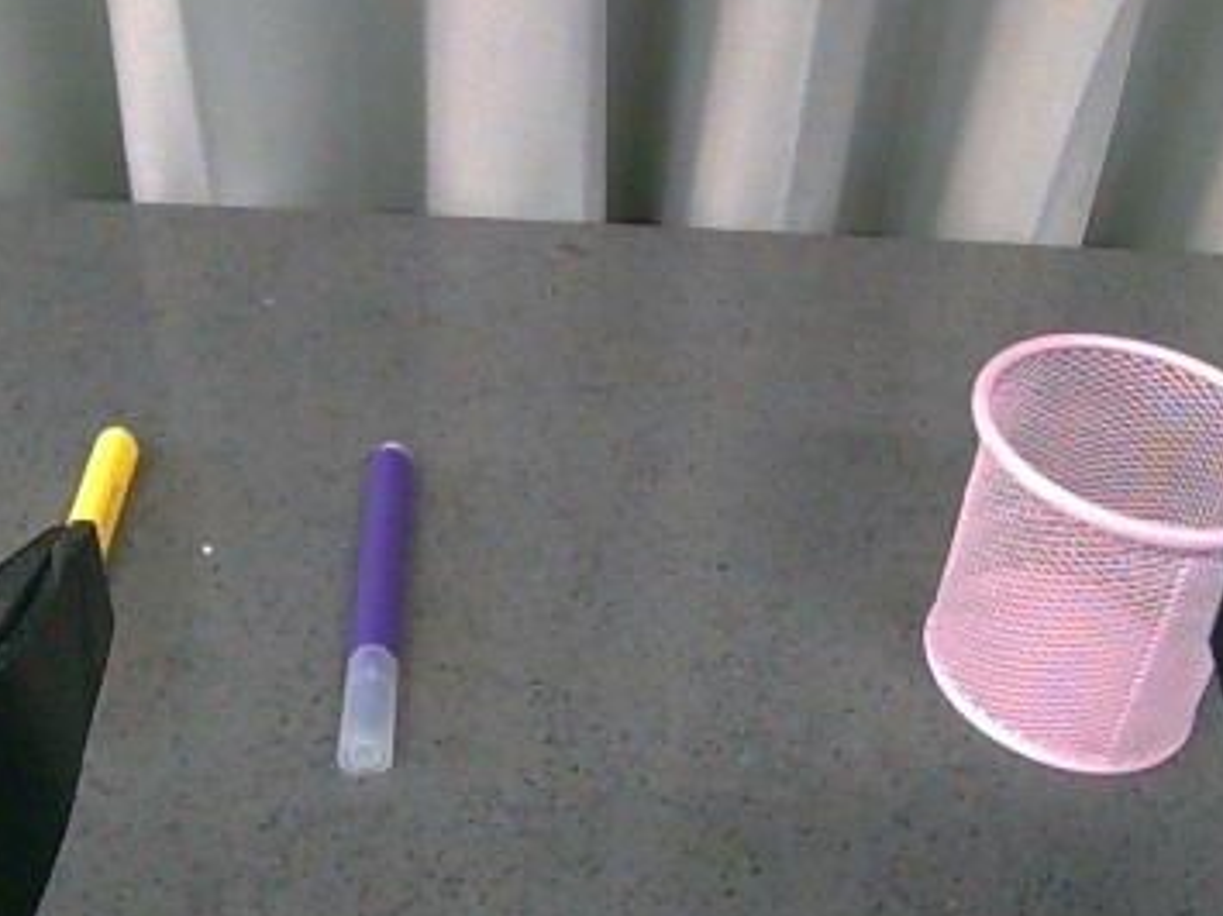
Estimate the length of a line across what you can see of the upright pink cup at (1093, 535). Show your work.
True span ≈ 12.4 cm
Edge pixels: (989, 733), (1187, 359)
Span in the image = sqrt((1187 - 989)^2 + (733 - 359)^2) = 423 px
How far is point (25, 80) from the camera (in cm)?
66.7
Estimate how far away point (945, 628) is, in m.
0.42
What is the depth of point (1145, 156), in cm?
68.2
